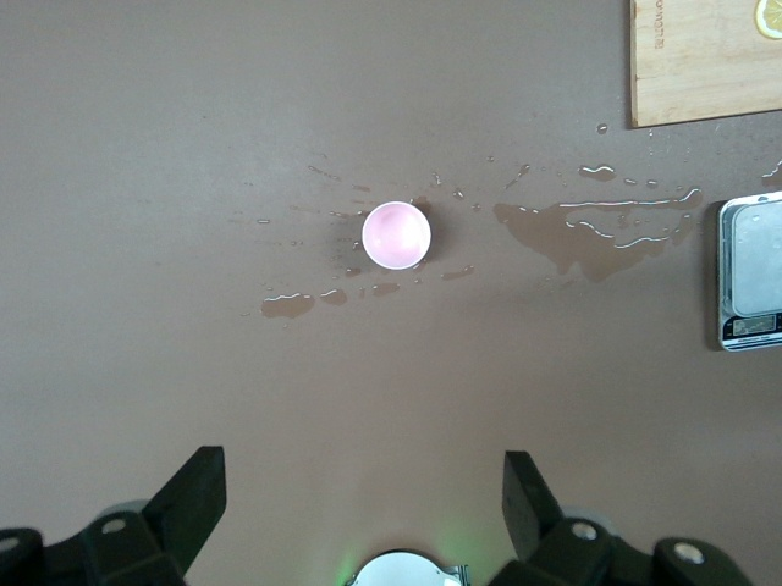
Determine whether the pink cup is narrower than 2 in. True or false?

false

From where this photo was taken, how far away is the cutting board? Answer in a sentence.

Looking through the camera, the cutting board is about 22.0 in away.

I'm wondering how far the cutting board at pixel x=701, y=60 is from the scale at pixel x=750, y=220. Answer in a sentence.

Measured in 3D, the distance from the scale at pixel x=750, y=220 to the cutting board at pixel x=701, y=60 is 7.9 in.

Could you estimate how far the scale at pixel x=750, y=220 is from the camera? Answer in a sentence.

Judging by eye, the scale at pixel x=750, y=220 is 22.6 in from the camera.

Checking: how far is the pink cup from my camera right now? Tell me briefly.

The pink cup sits 22.8 in from the camera.

